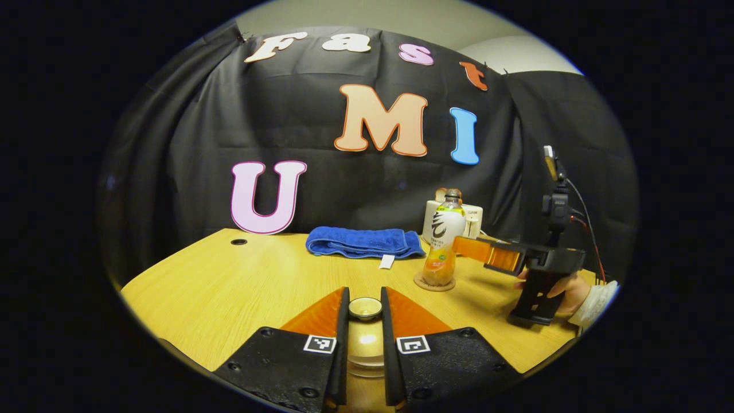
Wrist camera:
How far away does the point at column 338, row 318 sit from the point where this was shot?
Answer:
~0.102 m
Which object lies further away from the lens, the point at column 435, row 289 or the point at column 339, row 86?
Answer:
the point at column 339, row 86
Is the point at column 245, row 215 or is the point at column 425, row 297 the farther one from the camera?
Answer:
the point at column 245, row 215
Who is nearer to the camera, the point at column 287, row 310 or the point at column 300, row 127?
Answer:
the point at column 287, row 310
